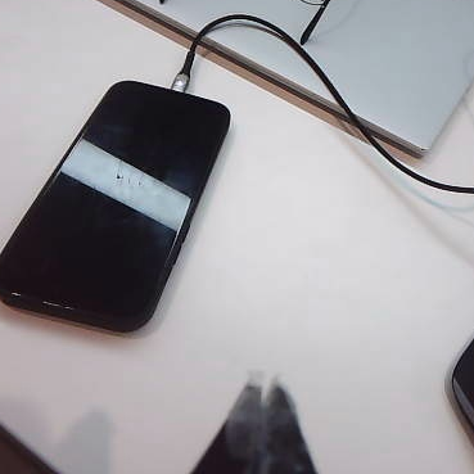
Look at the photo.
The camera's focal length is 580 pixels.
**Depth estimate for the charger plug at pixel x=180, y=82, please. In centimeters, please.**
39.6 cm

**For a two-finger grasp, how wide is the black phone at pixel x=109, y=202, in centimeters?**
8.4 cm

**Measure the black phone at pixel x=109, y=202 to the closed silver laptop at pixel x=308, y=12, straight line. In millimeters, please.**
231 mm

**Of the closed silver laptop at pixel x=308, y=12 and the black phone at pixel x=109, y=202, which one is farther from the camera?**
the closed silver laptop

